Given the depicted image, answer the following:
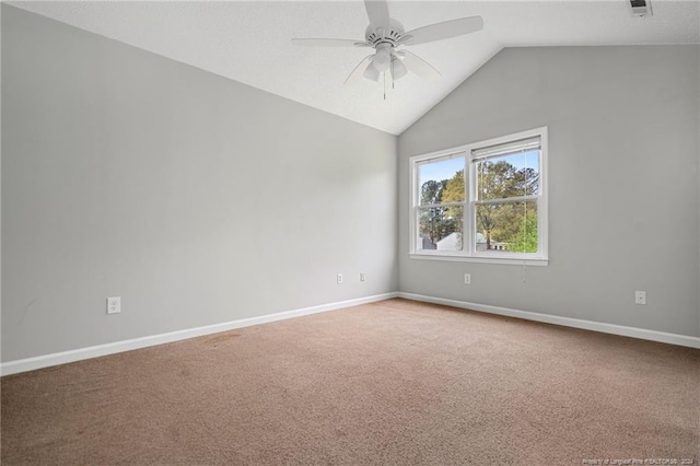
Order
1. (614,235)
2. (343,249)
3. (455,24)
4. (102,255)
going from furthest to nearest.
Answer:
(343,249)
(614,235)
(102,255)
(455,24)

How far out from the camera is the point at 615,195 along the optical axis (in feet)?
10.5

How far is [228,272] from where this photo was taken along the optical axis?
3430 millimetres

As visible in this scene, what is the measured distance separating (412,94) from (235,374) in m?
3.67

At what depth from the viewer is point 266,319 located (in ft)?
12.1

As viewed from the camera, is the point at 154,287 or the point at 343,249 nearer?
the point at 154,287

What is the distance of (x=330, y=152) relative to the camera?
4.35m

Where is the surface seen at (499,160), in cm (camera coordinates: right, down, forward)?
(179, -87, 414)

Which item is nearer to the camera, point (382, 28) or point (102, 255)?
point (382, 28)

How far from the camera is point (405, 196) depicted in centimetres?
515

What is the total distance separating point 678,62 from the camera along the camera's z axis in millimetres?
2904

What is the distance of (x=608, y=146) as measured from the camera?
10.6ft

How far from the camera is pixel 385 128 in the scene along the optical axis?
4965 millimetres

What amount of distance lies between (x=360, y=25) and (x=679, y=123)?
2.83 m

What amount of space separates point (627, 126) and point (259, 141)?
139 inches

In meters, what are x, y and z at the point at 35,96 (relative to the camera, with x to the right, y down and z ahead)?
(-2.24, -0.97, 2.45)

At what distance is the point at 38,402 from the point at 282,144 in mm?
2908

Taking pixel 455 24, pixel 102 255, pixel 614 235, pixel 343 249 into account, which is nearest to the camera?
pixel 455 24

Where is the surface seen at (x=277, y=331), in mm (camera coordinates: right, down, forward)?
(-707, 962, 3355)

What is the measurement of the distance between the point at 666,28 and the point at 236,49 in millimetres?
3526

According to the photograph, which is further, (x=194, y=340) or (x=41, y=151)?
(x=194, y=340)

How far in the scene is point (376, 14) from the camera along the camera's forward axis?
83.2 inches

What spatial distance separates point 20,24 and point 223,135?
1.53 meters
